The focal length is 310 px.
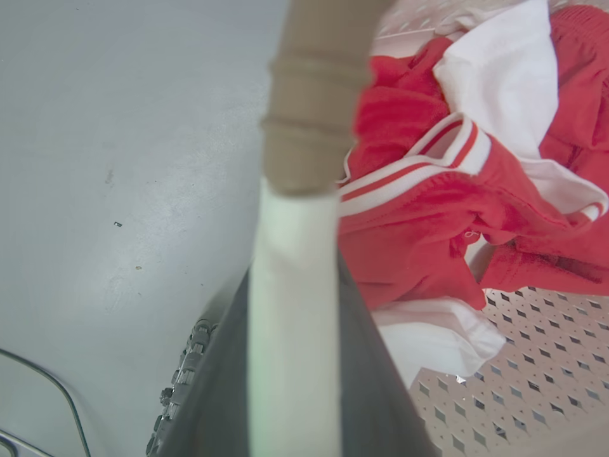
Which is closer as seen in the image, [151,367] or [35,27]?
[35,27]

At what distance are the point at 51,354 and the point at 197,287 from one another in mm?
241

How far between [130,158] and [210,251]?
16.9cm

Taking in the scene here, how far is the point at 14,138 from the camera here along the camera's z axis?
404mm

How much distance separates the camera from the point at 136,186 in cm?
43.1

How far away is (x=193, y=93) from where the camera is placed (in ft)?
1.351

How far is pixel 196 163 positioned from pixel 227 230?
0.104 metres

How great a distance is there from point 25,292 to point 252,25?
49.3 cm

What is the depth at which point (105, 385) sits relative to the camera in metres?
0.479

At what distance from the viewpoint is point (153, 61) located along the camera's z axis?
0.396m

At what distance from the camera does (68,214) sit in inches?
17.03

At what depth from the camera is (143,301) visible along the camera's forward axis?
462mm

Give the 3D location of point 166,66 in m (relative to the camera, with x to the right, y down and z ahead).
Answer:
(-0.182, -0.213, 0.399)

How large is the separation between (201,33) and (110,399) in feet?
1.823

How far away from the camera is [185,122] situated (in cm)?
41.9

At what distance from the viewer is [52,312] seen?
1.464 feet

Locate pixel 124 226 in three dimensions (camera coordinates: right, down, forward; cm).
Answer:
(-25.5, -0.3, 44.0)

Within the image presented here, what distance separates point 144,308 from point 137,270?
2.32 inches

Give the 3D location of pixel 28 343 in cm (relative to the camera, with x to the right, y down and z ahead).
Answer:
(-41.0, 17.1, 45.2)
